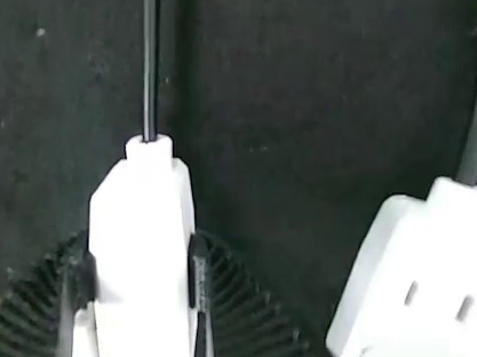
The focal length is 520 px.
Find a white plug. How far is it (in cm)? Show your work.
Location: (143, 214)
Opposite edges: (97, 266), (188, 263)
Size in pixels = √((188 − 97)² + (266 − 263)²) = 91 px
True size ≈ 2.0 cm
Depth = focal length × true size / size in pixels = 520 × 2.0 / 91 = 11.4 cm
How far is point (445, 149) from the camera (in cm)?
12.2
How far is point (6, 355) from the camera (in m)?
0.088
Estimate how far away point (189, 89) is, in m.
0.119
